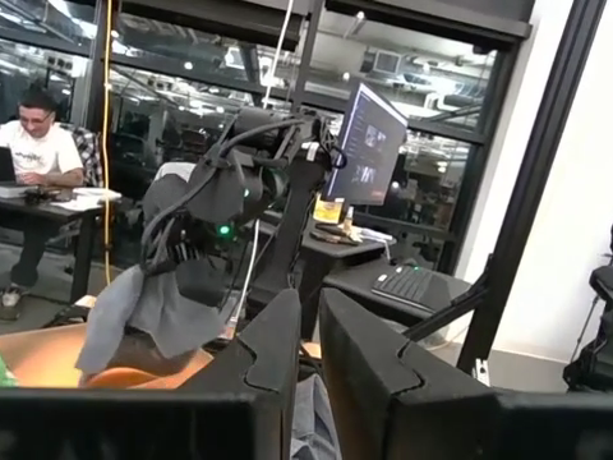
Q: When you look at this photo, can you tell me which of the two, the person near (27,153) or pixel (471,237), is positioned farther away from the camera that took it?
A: Pixel (471,237).
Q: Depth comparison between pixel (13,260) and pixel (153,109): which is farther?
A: Pixel (153,109).
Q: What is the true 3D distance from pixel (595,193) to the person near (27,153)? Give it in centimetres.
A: Approximately 388 cm.
